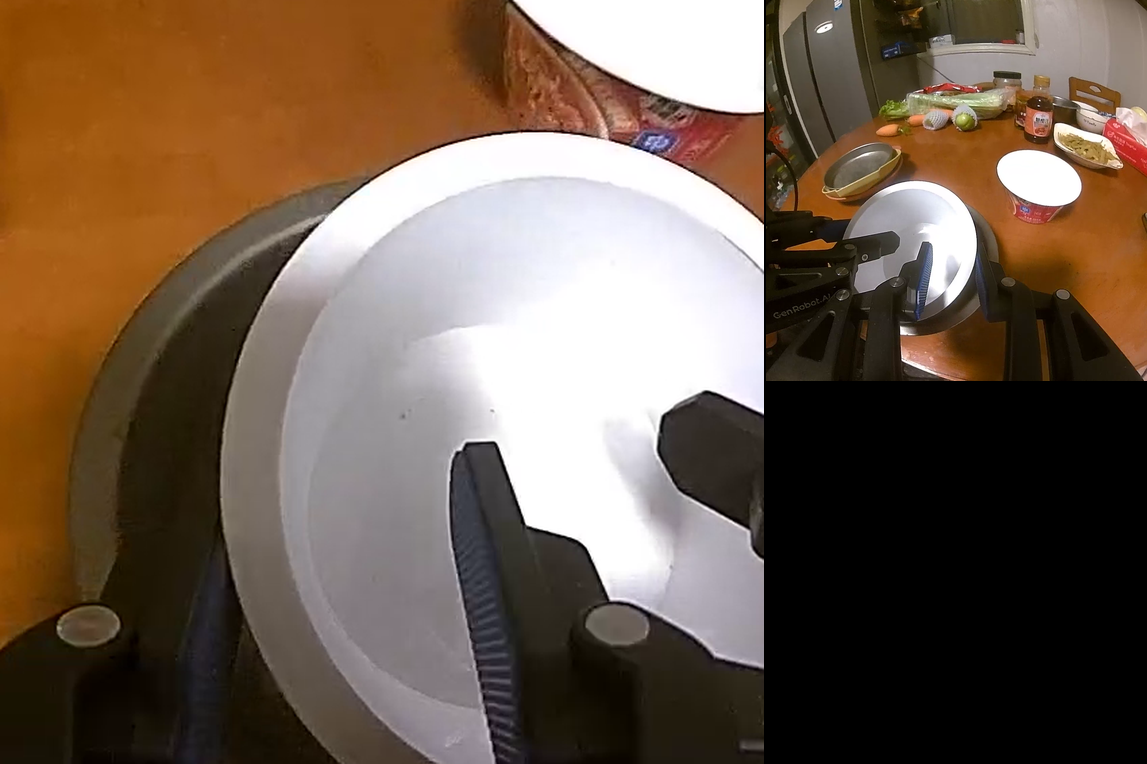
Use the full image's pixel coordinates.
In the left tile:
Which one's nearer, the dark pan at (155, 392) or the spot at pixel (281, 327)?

The spot at pixel (281, 327)

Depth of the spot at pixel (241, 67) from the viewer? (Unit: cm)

24.8 cm

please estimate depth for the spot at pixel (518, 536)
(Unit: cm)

10.0 cm

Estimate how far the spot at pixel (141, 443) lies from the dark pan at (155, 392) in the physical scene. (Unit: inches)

0.4 in

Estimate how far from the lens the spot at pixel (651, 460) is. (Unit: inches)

6.1 in

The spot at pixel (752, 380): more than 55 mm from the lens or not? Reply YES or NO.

YES

